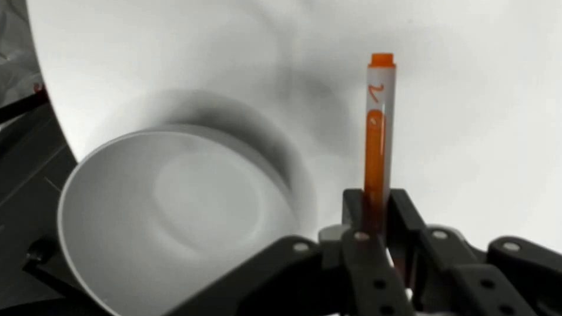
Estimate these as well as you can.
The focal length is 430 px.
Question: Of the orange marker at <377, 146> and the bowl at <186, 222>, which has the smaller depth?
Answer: The closer one is the orange marker.

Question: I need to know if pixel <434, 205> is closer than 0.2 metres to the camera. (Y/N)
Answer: N

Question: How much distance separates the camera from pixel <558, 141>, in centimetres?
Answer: Somewhere near 30.1 centimetres.

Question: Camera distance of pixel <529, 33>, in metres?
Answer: I'd say 0.276 metres.

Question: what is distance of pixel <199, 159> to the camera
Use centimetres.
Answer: Maybe 33.8 centimetres.

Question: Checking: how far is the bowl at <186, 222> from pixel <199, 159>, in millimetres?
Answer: Somewhere around 60 millimetres.

